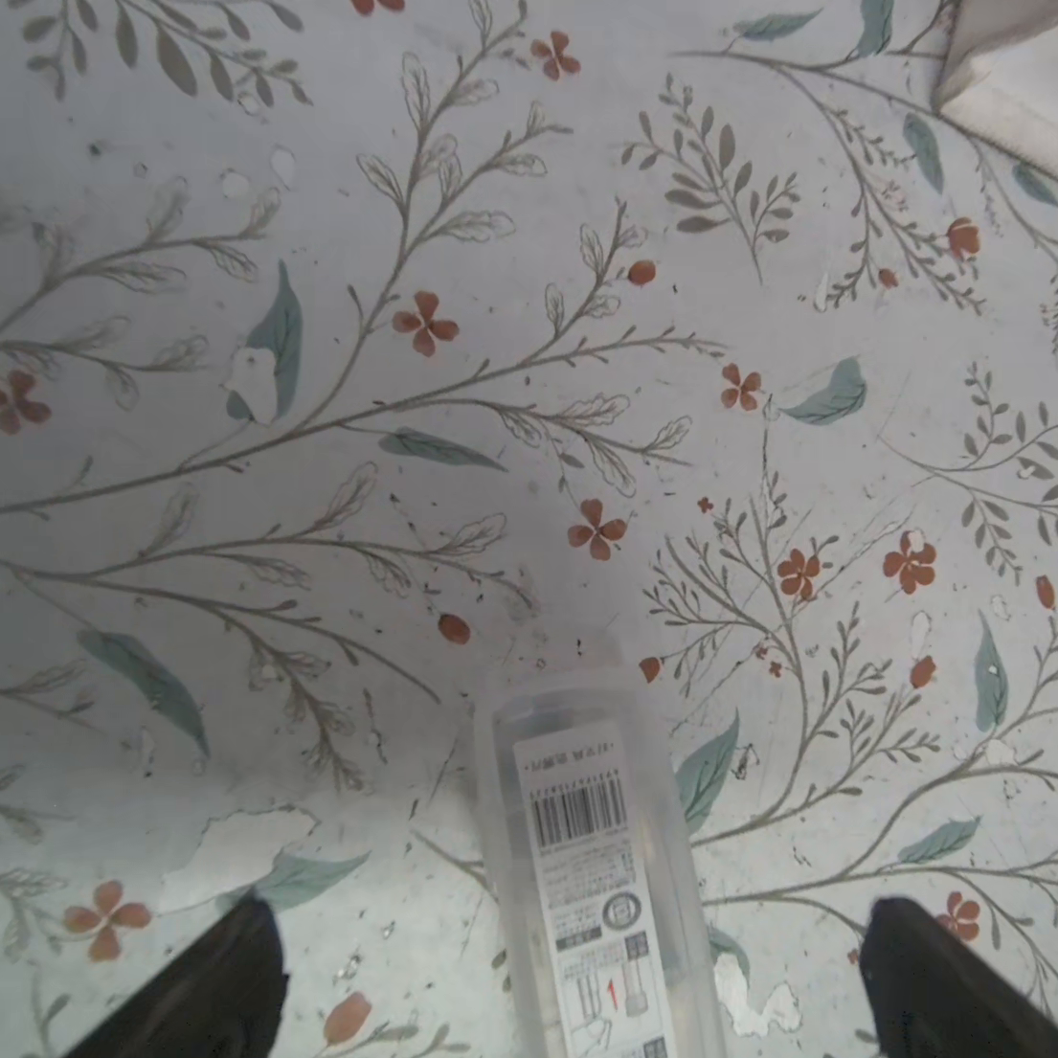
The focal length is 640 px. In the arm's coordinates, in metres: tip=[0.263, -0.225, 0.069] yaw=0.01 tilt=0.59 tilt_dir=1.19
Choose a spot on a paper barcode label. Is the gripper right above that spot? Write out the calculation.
Paper barcode label: pixel (574, 811)
Going straight down, the gripper lands at: (541, 831)
Error right in the picture: about 0.007 m
Error up in the picture: about 0.004 m
Picture right, in the arm's axes = (cos(yaw), sin(yaw)) = (cos(0.01), sin(0.01)) = (1.000, 0.010)
Picture up, in the arm's axes = (-sin(yaw), cos(yaw)) = (-0.010, 1.000)
Move = error right * picture right + error up * picture up = 0.007 * (1.000, 0.010) + 0.004 * (-0.010, 1.000) = (0.007, 0.004) m
Target = tip + move = (0.263, -0.225) + (0.007, 0.004) = (0.270, -0.221) m
Length of the move = sqrt(0.007^2 + 0.004^2) = 0.008 m
Lined up (within 0.02 m)? 0.008 < 0.02, so yes
